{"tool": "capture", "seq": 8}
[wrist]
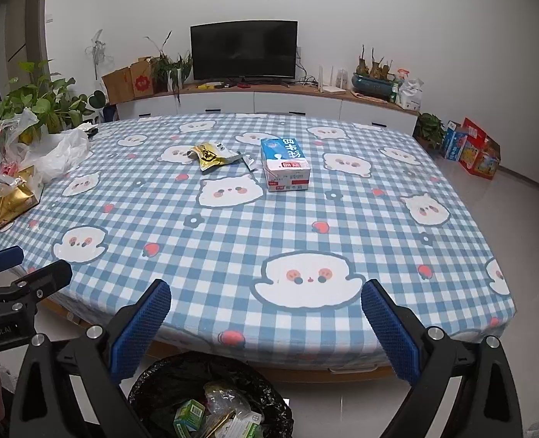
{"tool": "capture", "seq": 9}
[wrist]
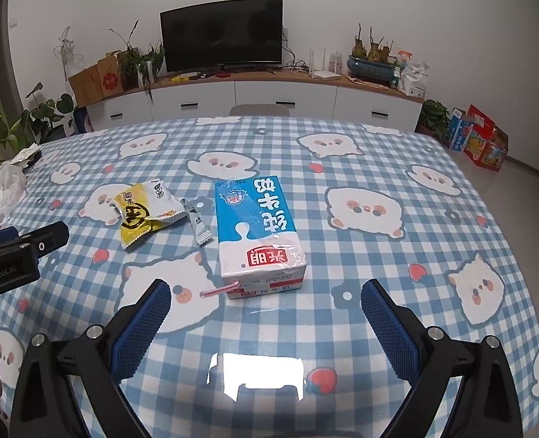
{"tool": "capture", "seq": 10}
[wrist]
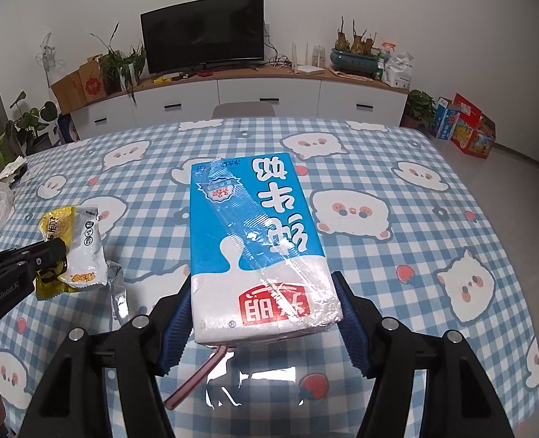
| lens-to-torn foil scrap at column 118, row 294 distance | 8 in |
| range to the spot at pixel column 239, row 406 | 5 in |
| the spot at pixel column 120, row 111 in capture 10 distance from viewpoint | 46 in |
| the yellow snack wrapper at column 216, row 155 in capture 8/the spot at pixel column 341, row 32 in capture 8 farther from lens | the spot at pixel column 341, row 32 in capture 8 |
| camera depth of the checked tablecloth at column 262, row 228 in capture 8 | 12 in |
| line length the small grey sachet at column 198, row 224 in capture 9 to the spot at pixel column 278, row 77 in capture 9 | 47 in |
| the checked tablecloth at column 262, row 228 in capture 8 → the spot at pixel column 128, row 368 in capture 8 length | 10 in |
